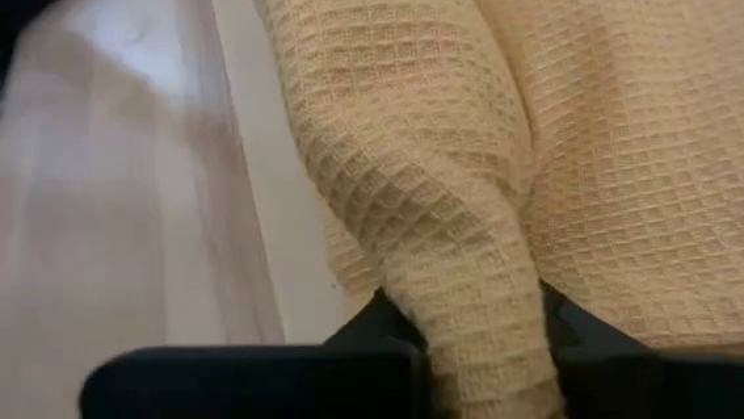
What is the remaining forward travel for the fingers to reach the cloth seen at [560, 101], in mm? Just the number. 19
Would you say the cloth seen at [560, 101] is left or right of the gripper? right
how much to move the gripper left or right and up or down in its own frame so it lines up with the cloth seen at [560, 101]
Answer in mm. 27 right, then 37 up
